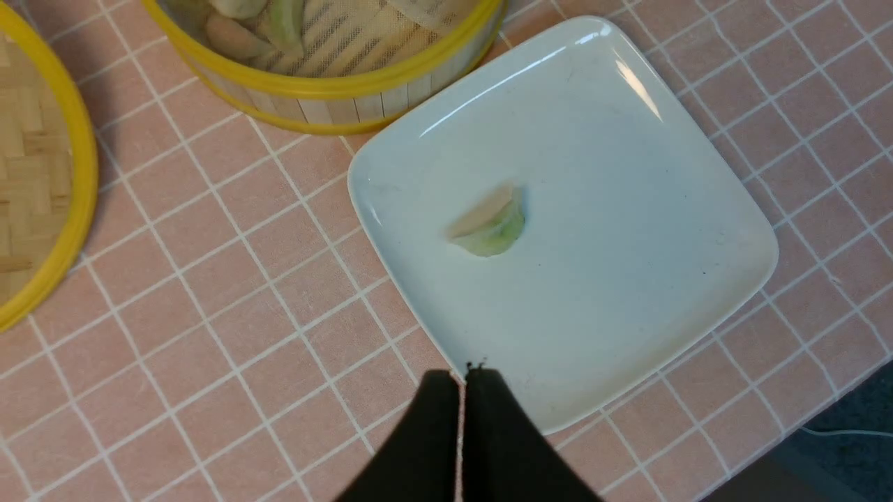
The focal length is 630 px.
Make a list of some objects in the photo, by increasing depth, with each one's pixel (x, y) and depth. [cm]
1. bamboo steamer basket: [365, 102], 40.8 cm
2. bamboo steamer basket: [49, 171], 42.2 cm
3. green dumpling: [493, 226], 42.3 cm
4. white square plate: [638, 239], 44.4 cm

